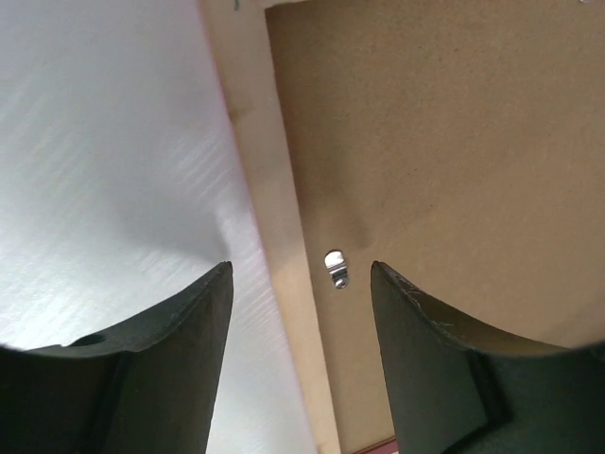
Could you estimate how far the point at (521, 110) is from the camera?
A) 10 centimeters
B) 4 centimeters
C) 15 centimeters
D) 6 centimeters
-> C
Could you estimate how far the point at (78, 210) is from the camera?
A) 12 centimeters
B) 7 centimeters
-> A
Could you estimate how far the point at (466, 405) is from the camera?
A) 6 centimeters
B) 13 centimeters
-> A
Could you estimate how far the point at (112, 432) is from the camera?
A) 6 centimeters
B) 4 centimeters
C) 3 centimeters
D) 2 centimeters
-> A
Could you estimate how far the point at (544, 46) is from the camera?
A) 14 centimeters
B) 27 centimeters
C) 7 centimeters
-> A
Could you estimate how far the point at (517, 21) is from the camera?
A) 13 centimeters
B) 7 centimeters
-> A
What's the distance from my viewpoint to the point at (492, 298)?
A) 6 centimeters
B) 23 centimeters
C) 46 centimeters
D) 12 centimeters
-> B
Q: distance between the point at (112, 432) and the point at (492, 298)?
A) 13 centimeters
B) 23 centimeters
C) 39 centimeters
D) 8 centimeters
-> B
